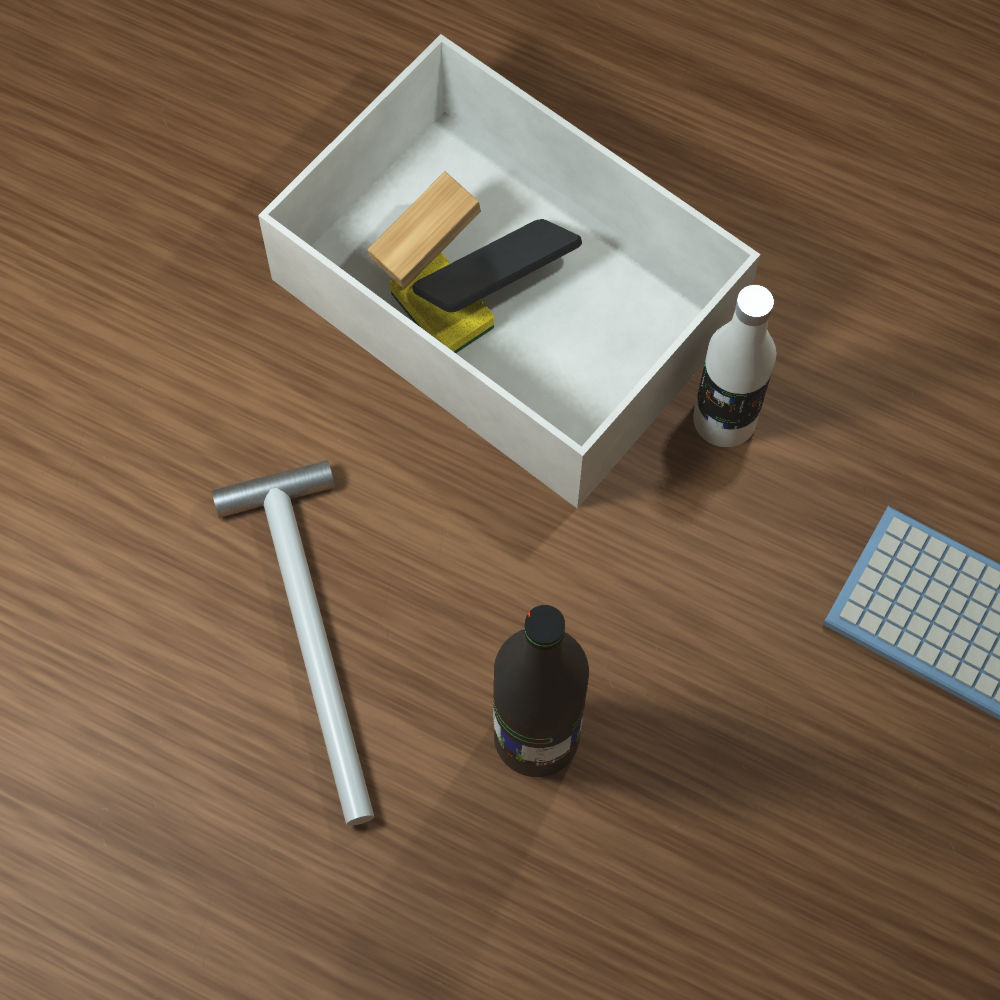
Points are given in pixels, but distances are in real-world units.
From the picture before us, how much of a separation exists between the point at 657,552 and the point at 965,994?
46.7 centimetres

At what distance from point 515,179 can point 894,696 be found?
0.631 meters

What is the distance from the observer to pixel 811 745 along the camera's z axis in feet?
5.573

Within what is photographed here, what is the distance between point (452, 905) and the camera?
64.70 inches

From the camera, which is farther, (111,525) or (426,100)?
(426,100)

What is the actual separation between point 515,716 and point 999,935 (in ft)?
1.533

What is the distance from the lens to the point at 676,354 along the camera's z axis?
172.6cm

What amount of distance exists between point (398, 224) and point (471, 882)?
0.616 metres

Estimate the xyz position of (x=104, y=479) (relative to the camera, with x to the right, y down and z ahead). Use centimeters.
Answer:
(-36.9, -1.9, 179.5)

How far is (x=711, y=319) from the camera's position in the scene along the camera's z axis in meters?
1.754

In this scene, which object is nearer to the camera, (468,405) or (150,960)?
(150,960)

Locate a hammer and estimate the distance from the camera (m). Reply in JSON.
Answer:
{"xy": [306, 616], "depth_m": 1.717}

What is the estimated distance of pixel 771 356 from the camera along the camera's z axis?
1.679m

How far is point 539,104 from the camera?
181.4cm

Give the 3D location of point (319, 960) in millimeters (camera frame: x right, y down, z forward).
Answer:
(-152, 389, 1625)

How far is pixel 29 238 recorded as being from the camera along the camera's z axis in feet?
6.215

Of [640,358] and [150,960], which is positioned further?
[640,358]

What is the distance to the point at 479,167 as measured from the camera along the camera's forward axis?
1.924 metres
